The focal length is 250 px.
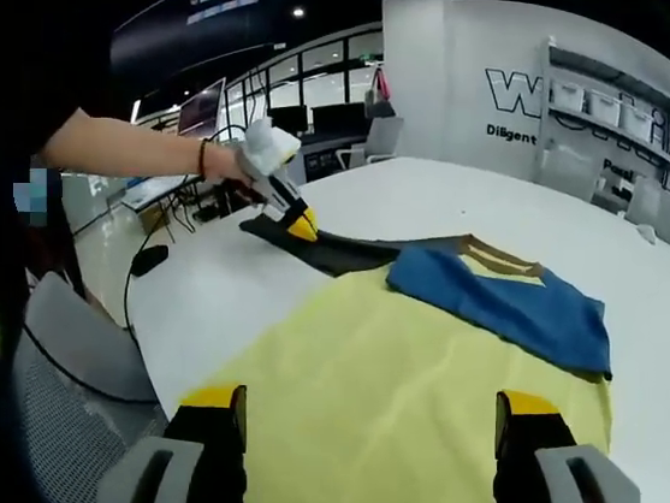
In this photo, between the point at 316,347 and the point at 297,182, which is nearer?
the point at 316,347

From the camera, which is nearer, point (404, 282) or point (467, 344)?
point (467, 344)

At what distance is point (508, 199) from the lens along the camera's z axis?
1.869 ft

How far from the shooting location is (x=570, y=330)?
180mm

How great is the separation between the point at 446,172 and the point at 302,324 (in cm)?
79.6

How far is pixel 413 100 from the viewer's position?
2.24m

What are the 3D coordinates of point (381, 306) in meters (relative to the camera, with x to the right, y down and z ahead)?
(0.050, 0.059, 0.267)

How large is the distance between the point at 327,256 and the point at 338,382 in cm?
20.4

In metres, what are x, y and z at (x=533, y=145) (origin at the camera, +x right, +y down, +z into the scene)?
(1.858, -1.111, 1.749)

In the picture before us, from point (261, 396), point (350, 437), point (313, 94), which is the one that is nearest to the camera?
point (350, 437)

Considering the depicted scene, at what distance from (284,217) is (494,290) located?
303 millimetres

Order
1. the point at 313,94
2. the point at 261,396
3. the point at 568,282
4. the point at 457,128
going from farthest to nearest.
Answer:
the point at 313,94 > the point at 457,128 > the point at 568,282 > the point at 261,396

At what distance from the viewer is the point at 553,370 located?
0.501 ft

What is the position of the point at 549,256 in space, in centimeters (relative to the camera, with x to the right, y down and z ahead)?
(35.9, -0.1, 31.8)

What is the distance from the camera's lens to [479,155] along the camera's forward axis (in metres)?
2.18

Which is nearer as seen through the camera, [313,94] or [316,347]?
[316,347]

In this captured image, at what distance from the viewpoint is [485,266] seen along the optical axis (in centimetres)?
30.4

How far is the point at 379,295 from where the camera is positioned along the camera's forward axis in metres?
0.28

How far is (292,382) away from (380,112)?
268.1 centimetres

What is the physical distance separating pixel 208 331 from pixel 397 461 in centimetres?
23.8

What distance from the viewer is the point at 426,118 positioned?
7.497 feet

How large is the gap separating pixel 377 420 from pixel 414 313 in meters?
0.12

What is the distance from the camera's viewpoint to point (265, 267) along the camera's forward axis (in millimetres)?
367
